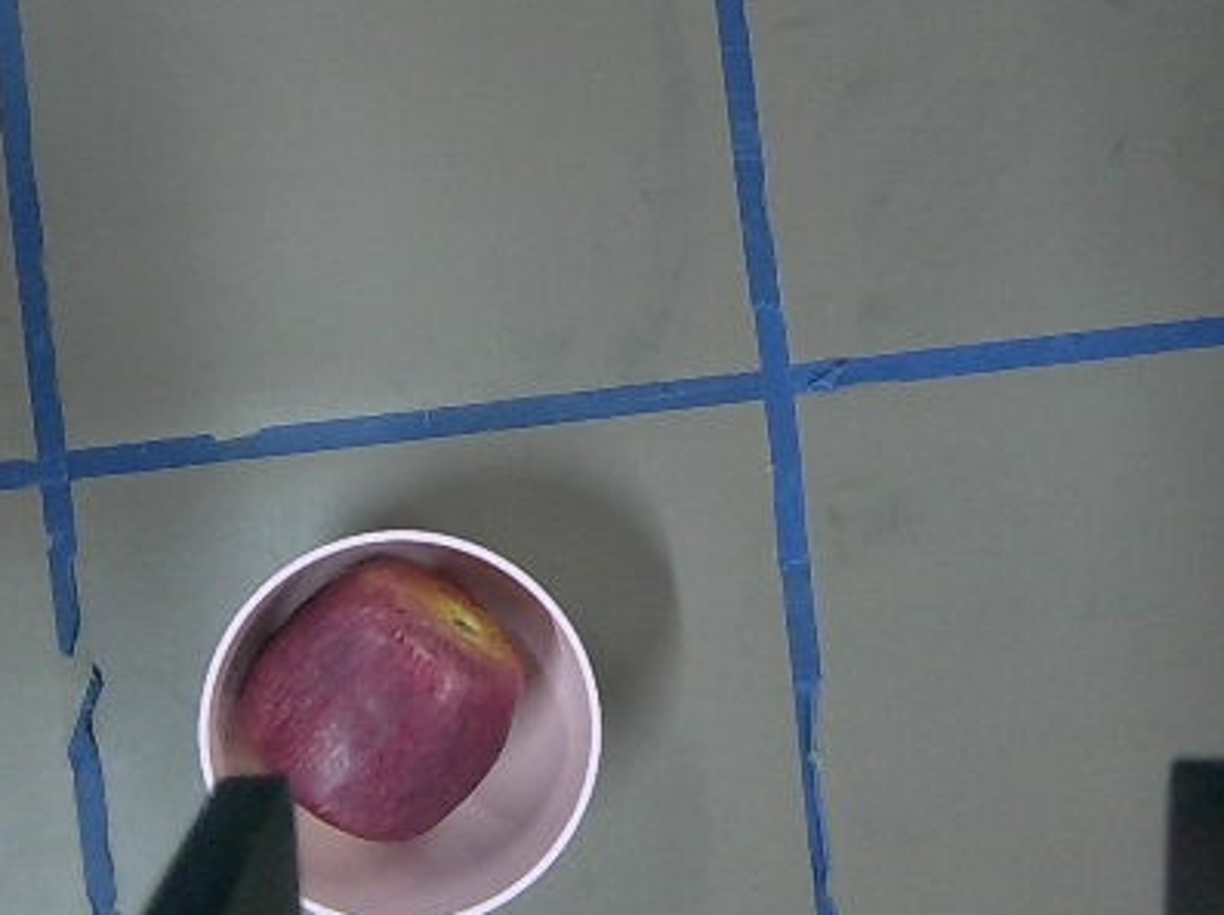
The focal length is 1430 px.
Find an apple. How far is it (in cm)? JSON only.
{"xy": [380, 697], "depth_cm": 41.3}
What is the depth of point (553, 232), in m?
0.478
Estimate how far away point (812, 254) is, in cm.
47.9
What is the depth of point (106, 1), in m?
0.476
